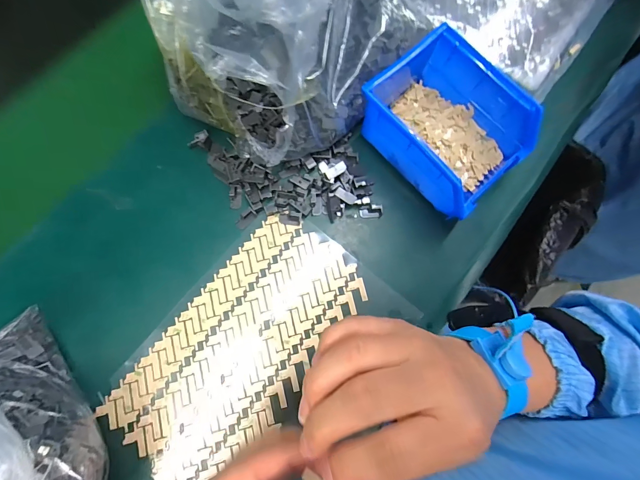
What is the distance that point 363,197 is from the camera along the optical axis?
0.312 metres

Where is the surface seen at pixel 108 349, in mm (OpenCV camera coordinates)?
(-189, 98, 281)

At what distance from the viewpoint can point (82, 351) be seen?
277 mm

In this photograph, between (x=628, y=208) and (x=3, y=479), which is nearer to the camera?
(x=3, y=479)

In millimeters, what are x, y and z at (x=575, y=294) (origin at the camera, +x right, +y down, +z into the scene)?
(217, 46, 267)

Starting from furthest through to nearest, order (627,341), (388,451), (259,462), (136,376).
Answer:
(136,376) → (627,341) → (259,462) → (388,451)

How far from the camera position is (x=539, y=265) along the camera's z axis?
46.3cm

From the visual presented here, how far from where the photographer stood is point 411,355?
0.151 metres

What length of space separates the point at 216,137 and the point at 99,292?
0.183 meters

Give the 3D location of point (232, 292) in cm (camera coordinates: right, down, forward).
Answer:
(-8.0, 4.8, 28.9)

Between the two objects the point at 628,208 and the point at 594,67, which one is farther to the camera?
the point at 628,208

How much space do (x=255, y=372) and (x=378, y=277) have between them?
0.140 meters

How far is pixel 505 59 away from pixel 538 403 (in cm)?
34.1

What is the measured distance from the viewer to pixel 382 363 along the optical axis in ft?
0.475

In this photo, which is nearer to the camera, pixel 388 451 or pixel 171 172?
pixel 388 451

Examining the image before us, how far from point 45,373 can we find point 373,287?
0.279 meters

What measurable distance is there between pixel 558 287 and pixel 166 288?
1.241 meters

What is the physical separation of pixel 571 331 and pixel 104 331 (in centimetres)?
37.6

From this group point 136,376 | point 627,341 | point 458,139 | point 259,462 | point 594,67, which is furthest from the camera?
point 594,67

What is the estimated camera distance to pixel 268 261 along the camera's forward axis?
299 millimetres

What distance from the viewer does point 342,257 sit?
0.992ft

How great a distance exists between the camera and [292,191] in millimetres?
309

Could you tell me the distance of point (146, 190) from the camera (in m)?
0.309
